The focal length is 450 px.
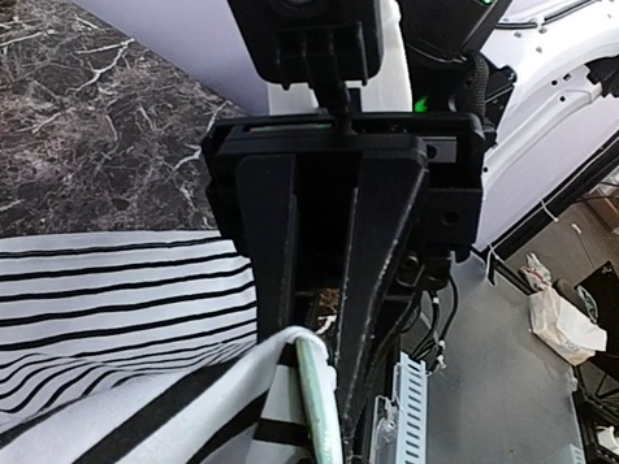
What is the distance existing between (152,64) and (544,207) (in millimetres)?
659

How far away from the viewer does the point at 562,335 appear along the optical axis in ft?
2.26

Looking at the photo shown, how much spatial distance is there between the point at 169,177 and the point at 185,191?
23 mm

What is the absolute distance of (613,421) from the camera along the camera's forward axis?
0.66 metres

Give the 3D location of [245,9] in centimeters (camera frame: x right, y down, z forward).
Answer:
(-1.7, -5.9, 10.7)

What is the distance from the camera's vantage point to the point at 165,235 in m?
0.39

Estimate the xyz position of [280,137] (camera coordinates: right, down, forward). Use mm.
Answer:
(-10, -32, 151)

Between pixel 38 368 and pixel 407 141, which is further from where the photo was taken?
pixel 38 368

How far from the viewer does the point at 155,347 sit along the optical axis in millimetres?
315

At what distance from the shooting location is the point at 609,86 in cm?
35.3

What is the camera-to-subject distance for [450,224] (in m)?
0.16

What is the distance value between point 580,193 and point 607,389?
3.12 meters

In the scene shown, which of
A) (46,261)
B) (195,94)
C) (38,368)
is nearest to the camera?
(38,368)

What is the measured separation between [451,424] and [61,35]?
67.4cm

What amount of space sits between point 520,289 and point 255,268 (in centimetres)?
81.4

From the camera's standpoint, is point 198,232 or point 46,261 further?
point 198,232

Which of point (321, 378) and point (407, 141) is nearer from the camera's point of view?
point (321, 378)

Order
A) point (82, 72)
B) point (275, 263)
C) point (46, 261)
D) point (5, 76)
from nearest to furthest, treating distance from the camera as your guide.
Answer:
point (275, 263)
point (46, 261)
point (5, 76)
point (82, 72)

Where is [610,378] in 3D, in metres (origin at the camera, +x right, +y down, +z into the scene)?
(2.408, 1.155, 2.870)

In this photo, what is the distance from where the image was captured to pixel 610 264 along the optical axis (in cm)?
310.9

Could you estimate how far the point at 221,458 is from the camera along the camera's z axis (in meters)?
0.10

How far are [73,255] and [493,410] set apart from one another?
50.8cm

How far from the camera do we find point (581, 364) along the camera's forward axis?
757 millimetres
